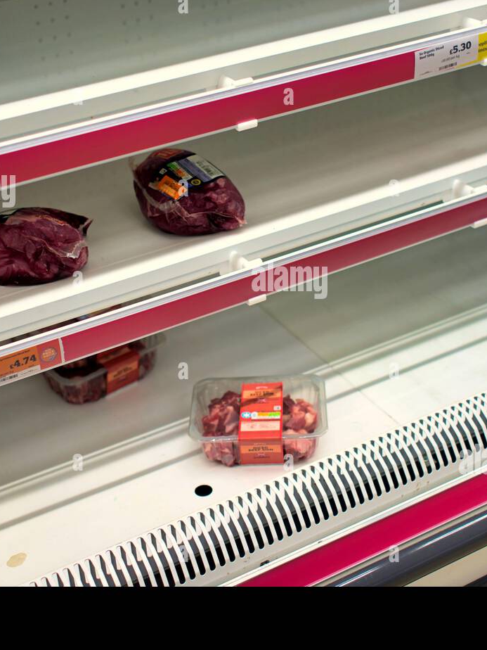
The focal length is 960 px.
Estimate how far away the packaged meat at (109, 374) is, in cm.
243.0
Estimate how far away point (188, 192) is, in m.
2.05
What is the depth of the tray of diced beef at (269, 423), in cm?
227.9
